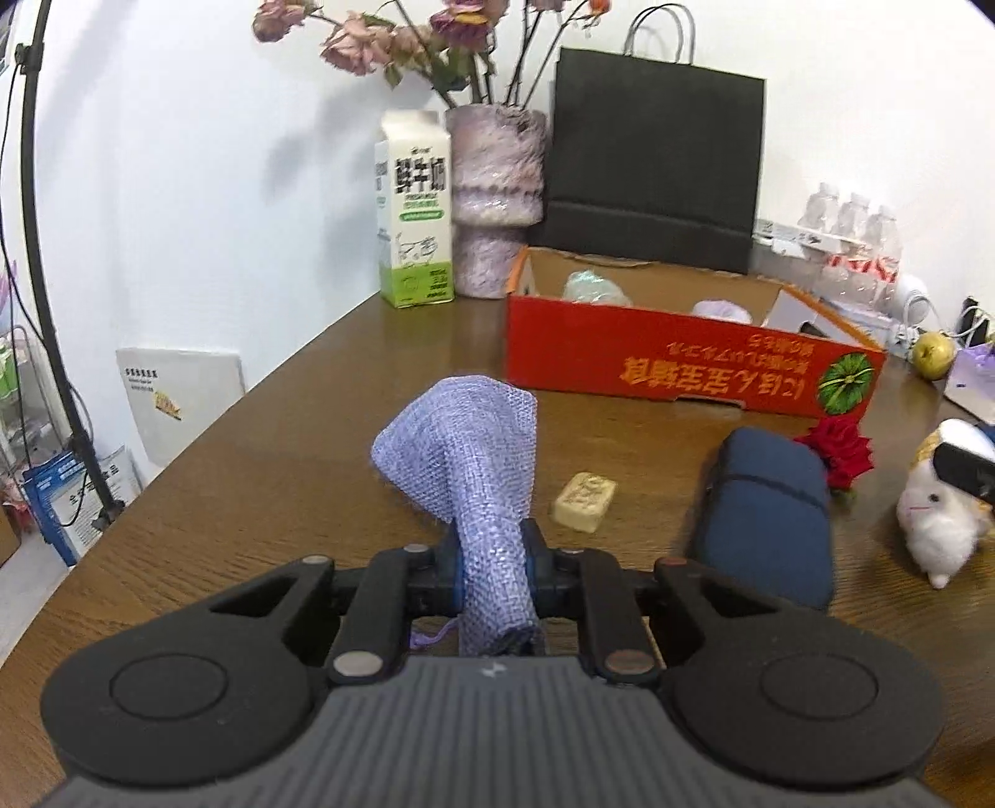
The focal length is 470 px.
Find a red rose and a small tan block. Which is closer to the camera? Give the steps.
Red rose: at (834, 439), depth ≈ 23.9 cm
Small tan block: at (582, 503), depth ≈ 21.7 cm
Compare the depths: 21.7 < 23.9
Closer: small tan block
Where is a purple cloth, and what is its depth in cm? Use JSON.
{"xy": [458, 450], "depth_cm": 15.6}
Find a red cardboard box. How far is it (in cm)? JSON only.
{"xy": [651, 348], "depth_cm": 31.5}
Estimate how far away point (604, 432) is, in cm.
29.6
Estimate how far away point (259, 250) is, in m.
0.686
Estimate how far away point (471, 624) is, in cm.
10.2
